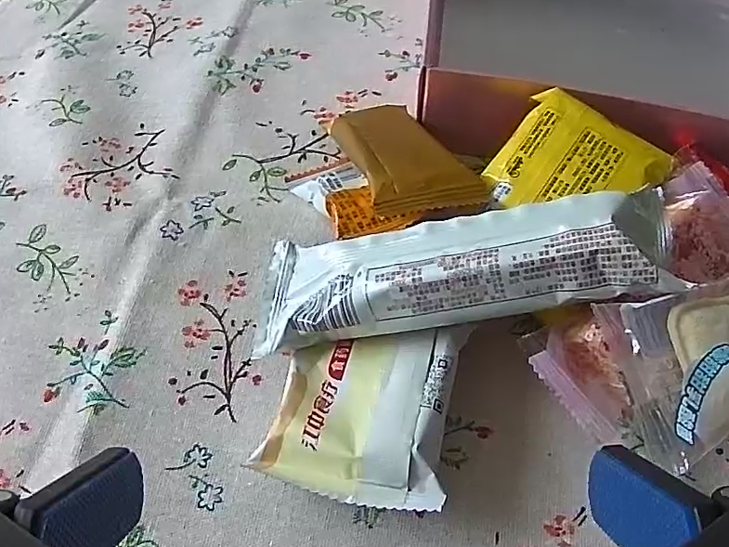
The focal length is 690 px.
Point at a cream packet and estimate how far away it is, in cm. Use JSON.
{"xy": [360, 421], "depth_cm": 20.8}
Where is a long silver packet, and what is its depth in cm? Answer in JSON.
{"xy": [464, 273], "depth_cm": 20.4}
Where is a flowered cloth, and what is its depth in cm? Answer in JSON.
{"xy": [46, 218], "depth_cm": 27.5}
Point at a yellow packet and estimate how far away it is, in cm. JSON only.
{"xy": [574, 152], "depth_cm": 23.8}
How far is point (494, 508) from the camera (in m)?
0.209
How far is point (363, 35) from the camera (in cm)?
35.3
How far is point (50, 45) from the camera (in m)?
0.347
